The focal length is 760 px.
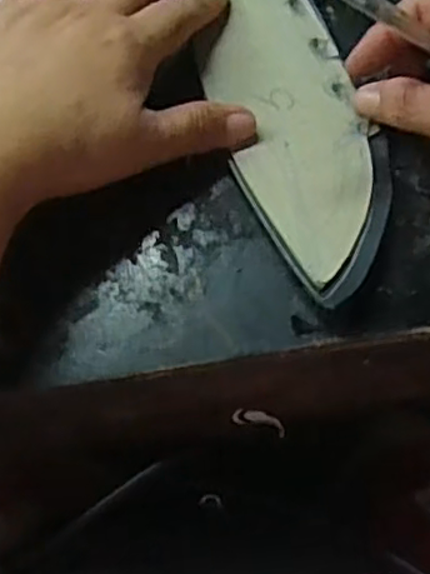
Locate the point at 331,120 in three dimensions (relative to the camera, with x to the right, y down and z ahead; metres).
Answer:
(0.053, -0.074, 0.353)

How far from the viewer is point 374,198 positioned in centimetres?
33.1

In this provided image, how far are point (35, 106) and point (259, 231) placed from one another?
0.102 metres

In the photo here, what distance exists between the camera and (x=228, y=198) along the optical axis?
1.117 feet

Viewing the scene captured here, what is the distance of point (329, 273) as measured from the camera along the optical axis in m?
0.309

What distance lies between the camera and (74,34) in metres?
0.317

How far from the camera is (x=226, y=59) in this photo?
1.214ft

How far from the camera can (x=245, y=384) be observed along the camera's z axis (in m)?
0.328

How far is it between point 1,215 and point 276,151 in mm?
126

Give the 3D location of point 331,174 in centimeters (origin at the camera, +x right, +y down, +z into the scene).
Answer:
(5.1, -4.8, 33.7)

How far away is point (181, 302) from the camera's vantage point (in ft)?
1.041

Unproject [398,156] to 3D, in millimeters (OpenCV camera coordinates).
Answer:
(83, -58, 350)

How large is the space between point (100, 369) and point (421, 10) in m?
0.198

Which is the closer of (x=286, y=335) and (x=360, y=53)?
(x=286, y=335)

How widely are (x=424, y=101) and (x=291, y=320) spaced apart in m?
0.106

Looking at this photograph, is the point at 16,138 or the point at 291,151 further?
the point at 291,151

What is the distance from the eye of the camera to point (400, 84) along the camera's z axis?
1.089 feet

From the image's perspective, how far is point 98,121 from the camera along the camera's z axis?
0.304m

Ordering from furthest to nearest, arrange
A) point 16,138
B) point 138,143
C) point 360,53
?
1. point 360,53
2. point 138,143
3. point 16,138

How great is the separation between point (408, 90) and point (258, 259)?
0.094 meters

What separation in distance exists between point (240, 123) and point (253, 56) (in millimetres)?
47

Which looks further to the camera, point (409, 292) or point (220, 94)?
point (220, 94)

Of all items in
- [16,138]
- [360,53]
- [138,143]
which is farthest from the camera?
[360,53]
